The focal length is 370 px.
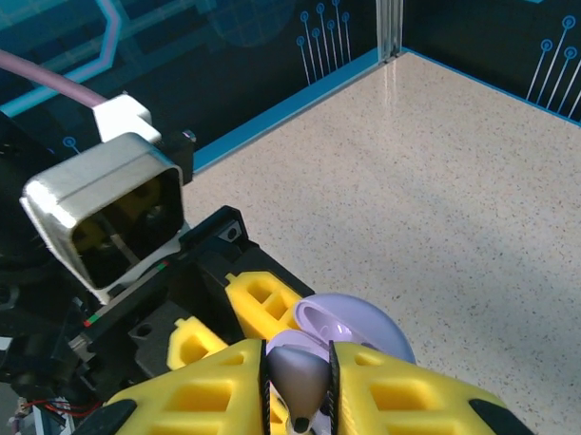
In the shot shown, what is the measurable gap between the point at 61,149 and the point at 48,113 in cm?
6.1

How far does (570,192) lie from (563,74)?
8.11 inches

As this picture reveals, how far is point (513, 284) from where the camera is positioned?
43.6cm

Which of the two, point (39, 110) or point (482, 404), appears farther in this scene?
point (39, 110)

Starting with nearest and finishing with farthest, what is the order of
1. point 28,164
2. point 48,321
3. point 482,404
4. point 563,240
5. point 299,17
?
point 482,404 < point 28,164 < point 48,321 < point 563,240 < point 299,17

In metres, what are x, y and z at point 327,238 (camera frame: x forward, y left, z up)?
(0.531, -0.053, -0.031)

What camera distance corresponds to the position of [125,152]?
121 millimetres

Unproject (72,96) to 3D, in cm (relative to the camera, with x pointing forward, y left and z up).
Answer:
(15.2, 8.9, 4.9)

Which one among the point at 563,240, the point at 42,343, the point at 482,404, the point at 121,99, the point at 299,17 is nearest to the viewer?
the point at 482,404

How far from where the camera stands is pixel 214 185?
2.126 ft

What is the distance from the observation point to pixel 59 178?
111mm

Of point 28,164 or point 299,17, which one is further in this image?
point 299,17

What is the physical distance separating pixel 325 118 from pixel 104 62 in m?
0.38

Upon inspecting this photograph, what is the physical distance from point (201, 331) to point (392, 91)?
0.68m

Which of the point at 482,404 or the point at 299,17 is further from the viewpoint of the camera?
the point at 299,17

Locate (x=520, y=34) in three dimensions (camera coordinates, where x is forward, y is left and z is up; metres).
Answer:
(0.593, -0.371, 0.295)

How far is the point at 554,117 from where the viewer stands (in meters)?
0.59

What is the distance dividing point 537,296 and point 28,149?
493mm

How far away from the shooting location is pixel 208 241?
6.97 inches

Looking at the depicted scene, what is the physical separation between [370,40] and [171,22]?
0.44 m

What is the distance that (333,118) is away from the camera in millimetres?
696

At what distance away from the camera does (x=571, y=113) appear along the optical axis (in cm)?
59.0

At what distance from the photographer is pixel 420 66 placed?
741 millimetres
